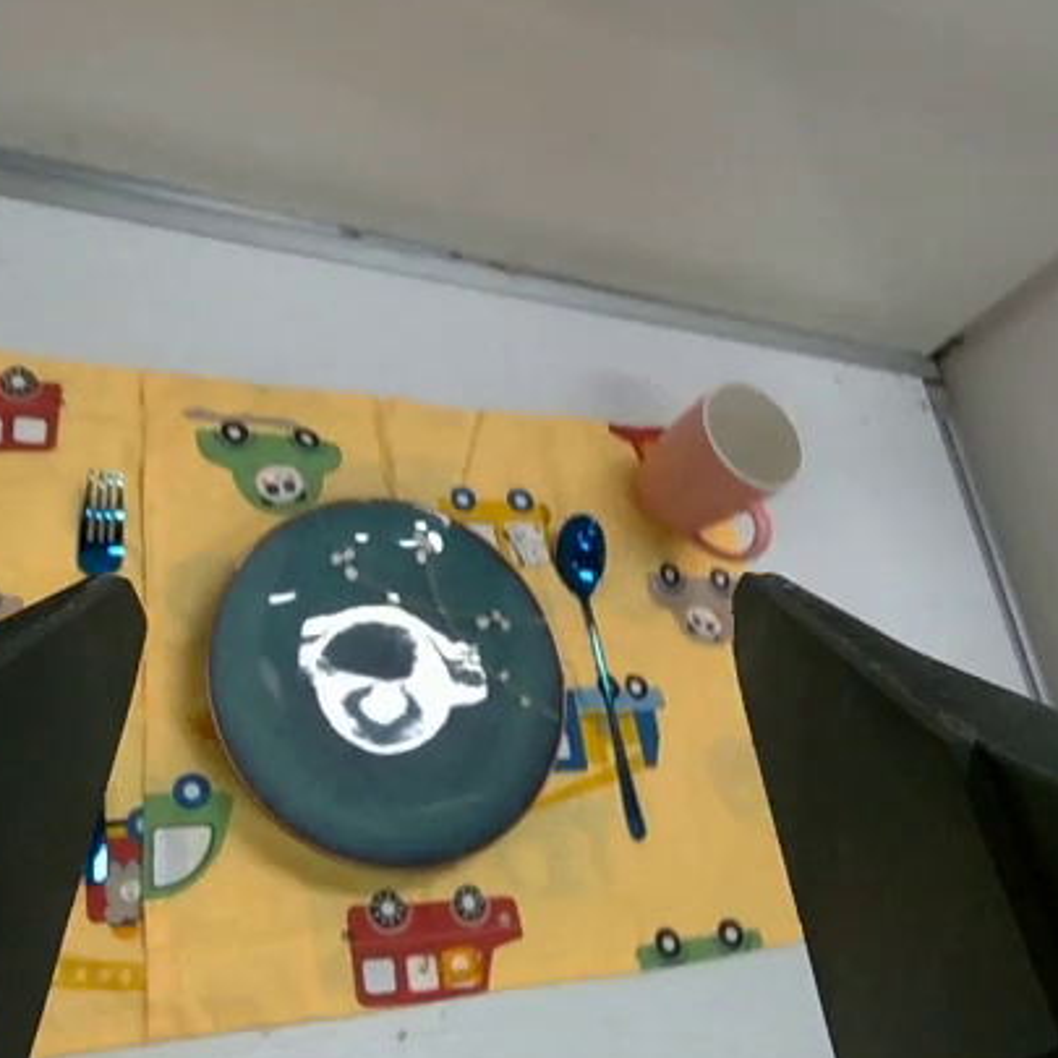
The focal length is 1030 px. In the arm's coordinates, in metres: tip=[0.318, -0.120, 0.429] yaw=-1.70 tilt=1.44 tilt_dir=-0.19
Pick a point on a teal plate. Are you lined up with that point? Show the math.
Teal plate: pixel (385, 677)
Where the gripper would land if it went straight down: (89, 934)
Gap right in the image ≈ 0.136 m
Gap up in the image ≈ 0.140 m
Image right, in the arm's axes = (cos(yaw), sin(yaw)) = (cos(-1.70), sin(-1.70)) = (-0.129, -0.992)
Image up, in the arm's axes = (-sin(yaw), cos(yaw)) = (0.992, -0.129)
Move = gap right × image right + gap up × image up = 0.136 × (-0.129, -0.992) + 0.140 × (0.992, -0.129) = (0.121, -0.153) m
New position = tip + move = (0.318, -0.120) + (0.121, -0.153) = (0.439, -0.273) m
Length of the move = √(0.121² + (-0.153)²) = 0.195 m
Lined up (within 0.02 m)? 0.195 ≥ 0.02, so no
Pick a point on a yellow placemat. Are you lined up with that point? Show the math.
Yellow placemat: pixel (220, 926)
Where the gripper would land if it went straight down: (89, 934)
Gap right in the image ≈ 0.061 m
Gap up in the image ≈ 0.007 m
Image right, in the arm's axes = (cos(yaw), sin(yaw)) = (cos(-1.70), sin(-1.70)) = (-0.129, -0.992)
Image up, in the arm's axes = (-sin(yaw), cos(yaw)) = (0.992, -0.129)
Move = gap right × image right + gap up × image up = 0.061 × (-0.129, -0.992) + 0.007 × (0.992, -0.129) = (-0.001, -0.061) m
New position = tip + move = (0.318, -0.120) + (-0.001, -0.061) = (0.317, -0.181) m
Length of the move = √((-0.001)² + (-0.061)²) = 0.061 m
Lined up (within 0.02 m)? 0.061 ≥ 0.02, so no
